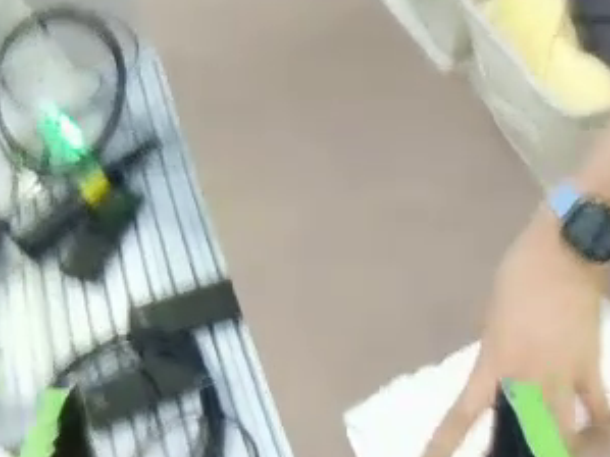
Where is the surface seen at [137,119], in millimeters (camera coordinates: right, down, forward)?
(-250, -161, 1074)

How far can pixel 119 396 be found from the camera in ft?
2.652

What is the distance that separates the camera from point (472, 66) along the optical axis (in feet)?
2.347

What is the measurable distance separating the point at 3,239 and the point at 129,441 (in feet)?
1.283

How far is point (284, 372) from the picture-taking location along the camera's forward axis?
617 millimetres

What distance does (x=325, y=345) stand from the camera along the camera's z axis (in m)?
0.618

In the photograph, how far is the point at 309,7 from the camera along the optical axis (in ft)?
2.880

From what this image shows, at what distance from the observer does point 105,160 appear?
1037mm

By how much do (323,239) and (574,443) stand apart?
29.2 cm

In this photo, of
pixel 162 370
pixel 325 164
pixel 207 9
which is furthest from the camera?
pixel 207 9

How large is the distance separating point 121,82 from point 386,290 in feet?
2.026

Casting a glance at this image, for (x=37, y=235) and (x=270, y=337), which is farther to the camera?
(x=37, y=235)

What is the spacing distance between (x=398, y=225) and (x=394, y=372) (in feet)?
0.466

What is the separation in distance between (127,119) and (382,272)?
58.9 cm

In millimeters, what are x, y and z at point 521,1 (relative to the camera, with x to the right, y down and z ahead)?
(201, -208, 641)

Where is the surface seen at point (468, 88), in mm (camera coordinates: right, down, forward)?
(165, -140, 724)

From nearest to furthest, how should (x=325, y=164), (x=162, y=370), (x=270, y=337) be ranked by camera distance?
(x=270, y=337)
(x=325, y=164)
(x=162, y=370)

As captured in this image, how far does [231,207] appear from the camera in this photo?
73.4 cm

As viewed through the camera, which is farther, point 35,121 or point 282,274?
point 35,121

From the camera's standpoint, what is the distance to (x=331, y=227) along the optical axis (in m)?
0.684

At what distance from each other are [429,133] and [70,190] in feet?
1.768

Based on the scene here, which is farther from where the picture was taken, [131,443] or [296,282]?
[131,443]

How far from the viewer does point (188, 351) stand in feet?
2.657
